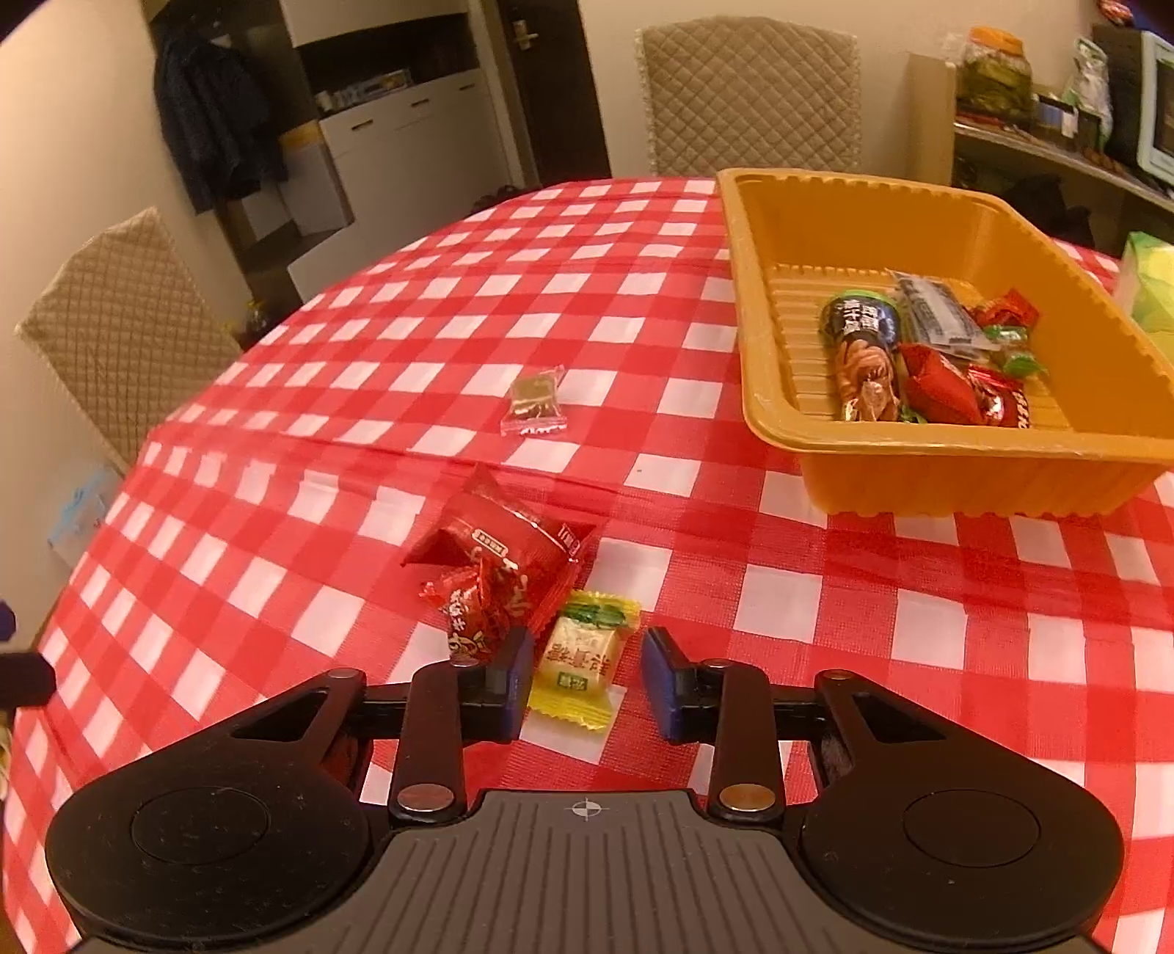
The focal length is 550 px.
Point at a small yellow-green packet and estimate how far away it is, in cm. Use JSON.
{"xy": [577, 667], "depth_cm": 16.4}
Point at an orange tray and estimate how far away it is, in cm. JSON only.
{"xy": [808, 236], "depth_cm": 31.6}
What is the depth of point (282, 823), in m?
0.047
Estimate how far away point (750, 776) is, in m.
0.061
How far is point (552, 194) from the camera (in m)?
0.524
